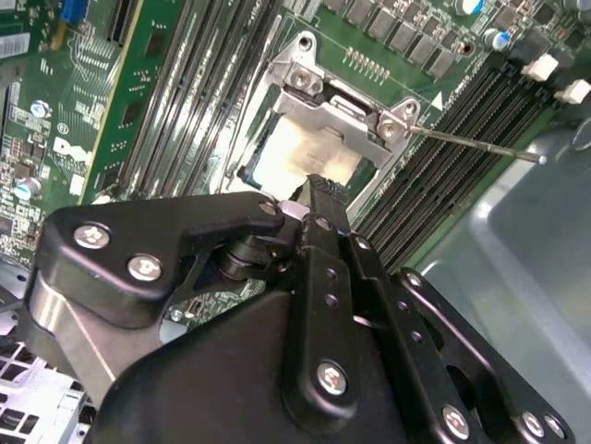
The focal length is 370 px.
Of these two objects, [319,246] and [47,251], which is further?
[319,246]

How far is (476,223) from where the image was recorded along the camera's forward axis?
0.193 metres

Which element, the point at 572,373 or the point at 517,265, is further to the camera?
the point at 517,265

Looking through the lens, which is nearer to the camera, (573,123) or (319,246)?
(319,246)

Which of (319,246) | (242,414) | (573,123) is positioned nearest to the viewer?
(242,414)

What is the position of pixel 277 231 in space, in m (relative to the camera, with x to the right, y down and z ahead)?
(-0.005, 0.003, 0.112)

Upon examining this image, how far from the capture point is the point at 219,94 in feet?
0.535

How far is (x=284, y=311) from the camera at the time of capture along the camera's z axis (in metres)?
0.082

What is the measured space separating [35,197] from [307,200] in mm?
151

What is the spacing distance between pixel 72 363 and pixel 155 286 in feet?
0.068

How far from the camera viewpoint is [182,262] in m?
0.095

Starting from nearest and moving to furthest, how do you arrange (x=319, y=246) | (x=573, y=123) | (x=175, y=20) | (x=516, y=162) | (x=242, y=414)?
(x=242, y=414) < (x=319, y=246) < (x=175, y=20) < (x=573, y=123) < (x=516, y=162)

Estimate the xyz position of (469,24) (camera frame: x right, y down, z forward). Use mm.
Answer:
(73, -81, 150)

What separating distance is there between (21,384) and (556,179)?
32.2 centimetres

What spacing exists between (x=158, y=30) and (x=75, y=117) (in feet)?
0.219

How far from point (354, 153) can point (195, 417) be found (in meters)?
0.140

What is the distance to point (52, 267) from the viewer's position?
6.4 cm

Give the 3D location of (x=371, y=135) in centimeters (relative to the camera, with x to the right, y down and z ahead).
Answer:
(3.6, -3.9, 16.8)

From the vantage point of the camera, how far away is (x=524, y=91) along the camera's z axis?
6.30 inches

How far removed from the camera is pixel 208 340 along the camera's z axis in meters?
0.065

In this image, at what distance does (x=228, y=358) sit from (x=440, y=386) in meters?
0.043

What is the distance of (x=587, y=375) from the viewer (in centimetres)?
12.0

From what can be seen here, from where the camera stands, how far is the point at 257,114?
0.168m
